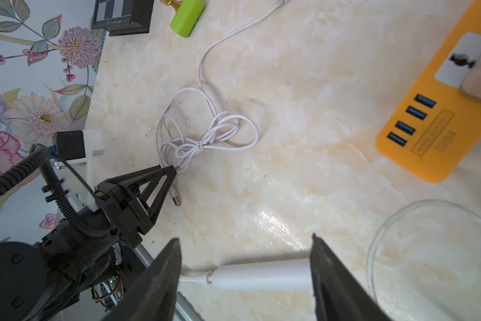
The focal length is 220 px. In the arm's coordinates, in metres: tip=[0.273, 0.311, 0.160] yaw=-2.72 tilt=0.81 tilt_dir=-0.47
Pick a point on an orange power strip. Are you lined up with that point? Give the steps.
Orange power strip: pixel (428, 131)
Spot straight below the gripper: (327, 202)
Error right in the picture ≈ 0.079 m
Error up in the picture ≈ 0.058 m
Picture right, in the arm's axes = (cos(yaw), sin(yaw)) = (cos(-2.72), sin(-2.72)) = (-0.912, -0.409)
Picture up, in the arm's axes = (-sin(yaw), cos(yaw)) = (0.409, -0.912)
Move = error right * picture right + error up * picture up = 0.079 * (-0.912, -0.409) + 0.058 * (0.409, -0.912) = (-0.048, -0.085) m
New position = tip + move = (0.273, 0.311) + (-0.048, -0.085) = (0.225, 0.226) m
Length of the move = sqrt((-0.048)^2 + (-0.085)^2) = 0.098 m
Lined up (within 0.02 m)? 0.098 >= 0.02, so no
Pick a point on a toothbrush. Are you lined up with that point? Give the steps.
Toothbrush: pixel (261, 275)
Spot straight below the gripper: (327, 202)
Error right in the picture ≈ -0.067 m
Error up in the picture ≈ -0.075 m
Picture right, in the arm's axes = (cos(yaw), sin(yaw)) = (cos(-2.72), sin(-2.72)) = (-0.912, -0.409)
Picture up, in the arm's axes = (-sin(yaw), cos(yaw)) = (0.409, -0.912)
Move = error right * picture right + error up * picture up = -0.067 * (-0.912, -0.409) + (-0.075) * (0.409, -0.912) = (0.030, 0.096) m
New position = tip + move = (0.273, 0.311) + (0.030, 0.096) = (0.303, 0.407) m
Length of the move = sqrt(0.030^2 + 0.096^2) = 0.101 m
Lined up (within 0.02 m)? 0.101 >= 0.02, so no
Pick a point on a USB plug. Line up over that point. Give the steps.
USB plug: pixel (177, 200)
Spot straight below the gripper: (327, 202)
Error right in the picture ≈ -0.218 m
Error up in the picture ≈ -0.019 m
Picture right, in the arm's axes = (cos(yaw), sin(yaw)) = (cos(-2.72), sin(-2.72)) = (-0.912, -0.409)
Picture up, in the arm's axes = (-sin(yaw), cos(yaw)) = (0.409, -0.912)
Move = error right * picture right + error up * picture up = -0.218 * (-0.912, -0.409) + (-0.019) * (0.409, -0.912) = (0.191, 0.106) m
New position = tip + move = (0.273, 0.311) + (0.191, 0.106) = (0.464, 0.417) m
Length of the move = sqrt(0.191^2 + 0.106^2) = 0.218 m
Lined up to begin with (within 0.02 m)? 0.218 >= 0.02, so no
